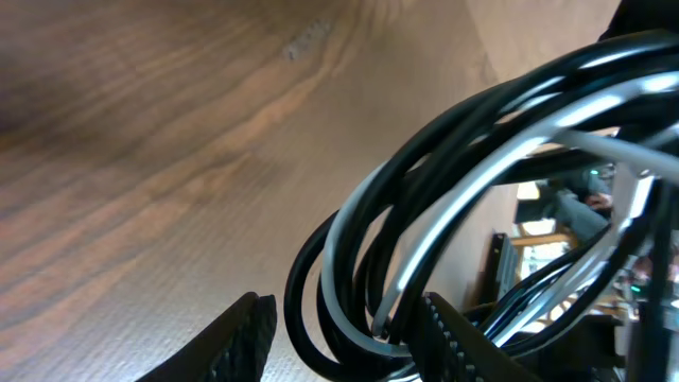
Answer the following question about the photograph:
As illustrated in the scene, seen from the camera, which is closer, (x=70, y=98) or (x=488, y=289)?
(x=70, y=98)

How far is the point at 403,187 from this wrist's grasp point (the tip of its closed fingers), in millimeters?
40

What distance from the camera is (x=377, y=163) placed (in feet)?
1.272

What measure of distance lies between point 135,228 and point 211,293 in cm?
6.4

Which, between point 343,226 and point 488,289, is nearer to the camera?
point 343,226

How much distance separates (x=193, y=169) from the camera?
235mm

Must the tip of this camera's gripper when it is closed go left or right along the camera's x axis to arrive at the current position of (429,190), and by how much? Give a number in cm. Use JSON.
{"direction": "right", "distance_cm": 2.5}

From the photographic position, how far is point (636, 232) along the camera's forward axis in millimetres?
107

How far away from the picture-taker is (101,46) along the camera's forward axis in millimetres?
207

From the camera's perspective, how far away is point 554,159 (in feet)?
0.325

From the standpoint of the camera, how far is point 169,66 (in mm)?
235

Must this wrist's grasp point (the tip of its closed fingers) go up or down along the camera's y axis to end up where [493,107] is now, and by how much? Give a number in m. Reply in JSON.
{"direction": "up", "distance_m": 0.056}

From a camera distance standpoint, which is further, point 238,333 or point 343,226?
point 343,226

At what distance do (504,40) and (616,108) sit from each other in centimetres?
75.1

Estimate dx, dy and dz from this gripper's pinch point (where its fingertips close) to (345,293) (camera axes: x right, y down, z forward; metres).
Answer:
(0.002, -0.004, 0.005)

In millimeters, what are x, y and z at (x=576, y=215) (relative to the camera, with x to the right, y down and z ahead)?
(1137, 119, 1655)

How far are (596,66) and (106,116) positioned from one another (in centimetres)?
23.6

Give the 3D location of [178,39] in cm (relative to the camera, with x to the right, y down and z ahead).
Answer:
(-11.6, -10.8, 24.4)

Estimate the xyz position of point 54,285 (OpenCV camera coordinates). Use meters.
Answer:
(-0.146, 0.048, 0.173)

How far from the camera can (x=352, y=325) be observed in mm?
102

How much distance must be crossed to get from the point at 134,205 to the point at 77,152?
0.133ft

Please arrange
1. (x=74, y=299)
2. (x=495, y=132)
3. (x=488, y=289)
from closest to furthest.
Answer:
(x=495, y=132) → (x=74, y=299) → (x=488, y=289)

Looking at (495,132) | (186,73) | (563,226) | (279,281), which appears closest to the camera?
(495,132)

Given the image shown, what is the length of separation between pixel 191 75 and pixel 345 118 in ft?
0.527

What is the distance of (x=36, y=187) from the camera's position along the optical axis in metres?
0.174

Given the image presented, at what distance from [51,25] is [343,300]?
22.4 centimetres

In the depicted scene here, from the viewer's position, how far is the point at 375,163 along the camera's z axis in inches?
15.14
